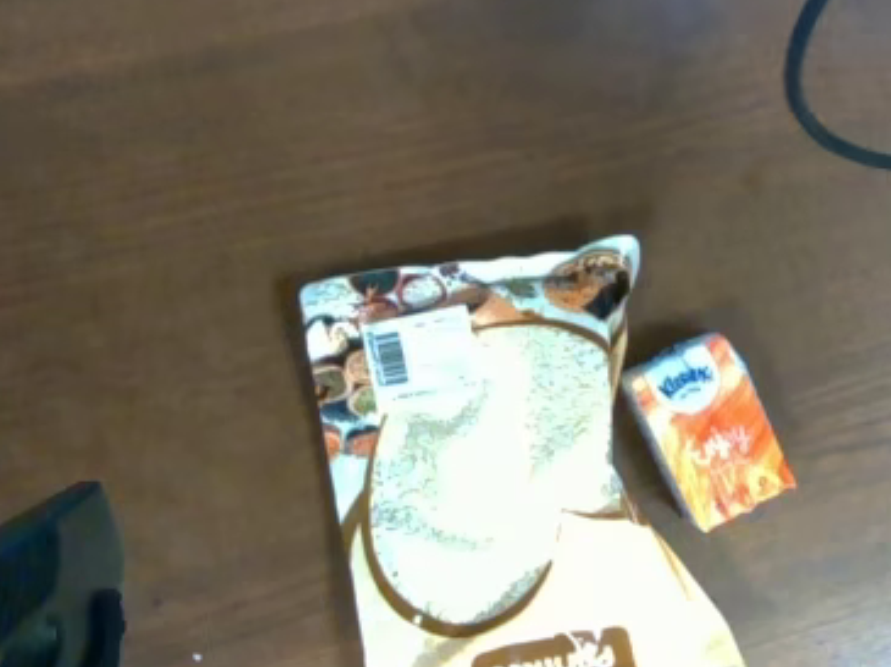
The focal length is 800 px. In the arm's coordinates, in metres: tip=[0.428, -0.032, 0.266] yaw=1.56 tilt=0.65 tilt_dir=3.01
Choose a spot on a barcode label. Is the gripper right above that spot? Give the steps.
Barcode label: pixel (421, 345)
Going straight down, the gripper lands at: (460, 429)
Error right in the image ≈ -0.018 m
Error up in the image ≈ 0.037 m
Image right, in the arm's axes = (cos(yaw), sin(yaw)) = (cos(1.56), sin(1.56)) = (0.011, 1.000)
Image up, in the arm's axes = (-sin(yaw), cos(yaw)) = (-1.000, 0.011)
Move = error right * image right + error up * image up = -0.018 * (0.011, 1.000) + 0.037 * (-1.000, 0.011) = (-0.037, -0.018) m
Target = tip + move = (0.428, -0.032) + (-0.037, -0.018) = (0.391, -0.050) m
Distance to move = sqrt((-0.037)^2 + (-0.018)^2) = 0.041 m
Lined up (within 0.02 m)? 0.041 >= 0.02, so no
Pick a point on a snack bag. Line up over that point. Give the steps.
Snack bag: pixel (523, 582)
Going straight down, the gripper lands at: (460, 429)
Error right in the image ≈ 0.029 m
Error up in the image ≈ -0.065 m
Image right, in the arm's axes = (cos(yaw), sin(yaw)) = (cos(1.56), sin(1.56)) = (0.011, 1.000)
Image up, in the arm's axes = (-sin(yaw), cos(yaw)) = (-1.000, 0.011)
Move = error right * image right + error up * image up = 0.029 * (0.011, 1.000) + (-0.065) * (-1.000, 0.011) = (0.065, 0.028) m
Target = tip + move = (0.428, -0.032) + (0.065, 0.028) = (0.493, -0.004) m
Distance to move = sqrt(0.065^2 + 0.028^2) = 0.071 m
Lined up to begin with (within 0.02 m)? 0.071 >= 0.02, so no
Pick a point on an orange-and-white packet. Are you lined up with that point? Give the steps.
Orange-and-white packet: pixel (696, 406)
Going straight down, the gripper lands at: (460, 429)
Error right in the image ≈ 0.103 m
Error up in the image ≈ 0.010 m
Image right, in the arm's axes = (cos(yaw), sin(yaw)) = (cos(1.56), sin(1.56)) = (0.011, 1.000)
Image up, in the arm's axes = (-sin(yaw), cos(yaw)) = (-1.000, 0.011)
Move = error right * image right + error up * image up = 0.103 * (0.011, 1.000) + 0.010 * (-1.000, 0.011) = (-0.009, 0.103) m
Target = tip + move = (0.428, -0.032) + (-0.009, 0.103) = (0.419, 0.071) m
Distance to move = sqrt((-0.009)^2 + 0.103^2) = 0.103 m
Lined up (within 0.02 m)? 0.103 >= 0.02, so no
